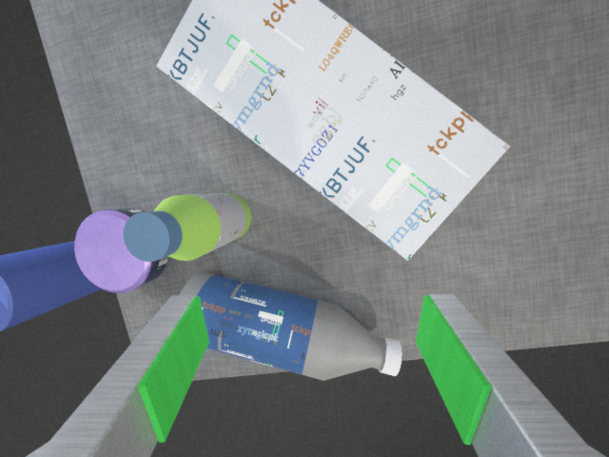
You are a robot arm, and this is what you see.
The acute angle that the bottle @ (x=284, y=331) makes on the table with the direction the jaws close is 12°.
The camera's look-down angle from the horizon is 79°.
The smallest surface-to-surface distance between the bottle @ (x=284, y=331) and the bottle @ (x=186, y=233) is 3.0 cm.
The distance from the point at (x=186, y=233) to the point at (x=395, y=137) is 14.3 cm.
